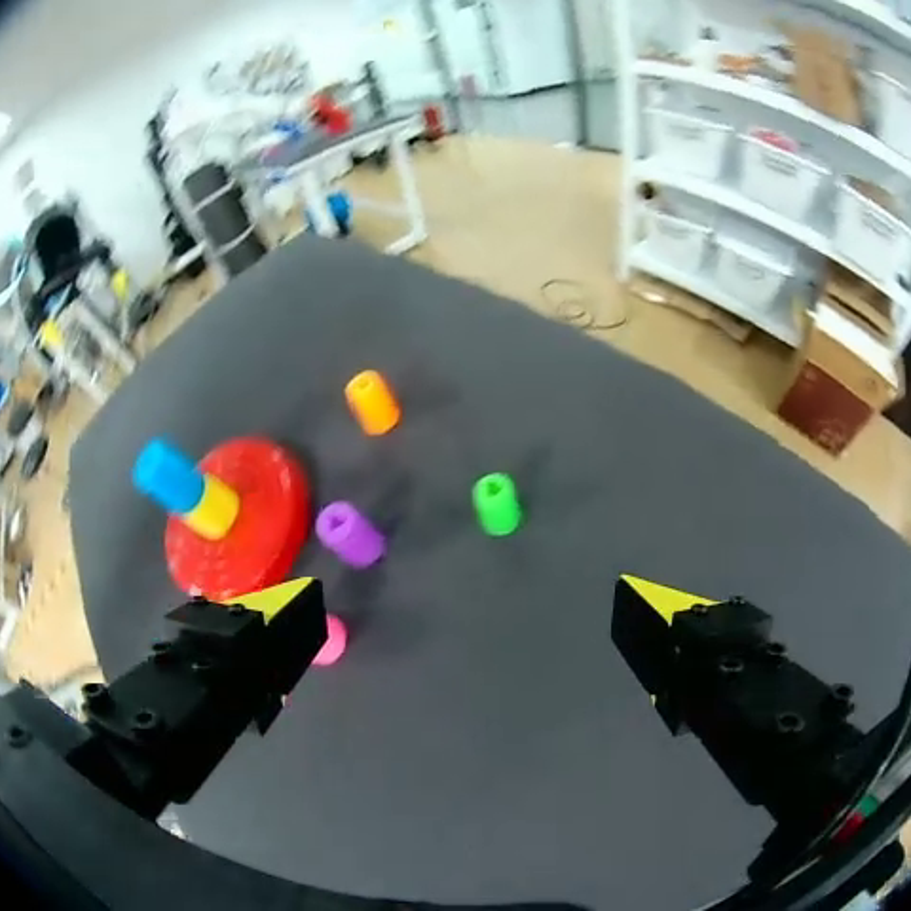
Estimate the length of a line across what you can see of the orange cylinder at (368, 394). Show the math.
Physical size ≈ 5.7 cm
Endpoints: (358, 374), (386, 430)
Size in pixels = √((386 - 358)² + (430 - 374)²) = 63 px
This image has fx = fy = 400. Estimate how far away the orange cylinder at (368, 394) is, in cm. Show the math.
Distance = focal length × physical size / size in pixels = 400 × 5.7 / 63 = 36.2 cm
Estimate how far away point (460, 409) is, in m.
0.372
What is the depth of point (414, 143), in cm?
315.3
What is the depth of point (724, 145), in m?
0.896
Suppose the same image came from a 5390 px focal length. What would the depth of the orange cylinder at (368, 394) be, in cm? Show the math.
Distance = focal length × physical size / size in pixels = 5390 × 5.7 / 63 = 487.7 cm
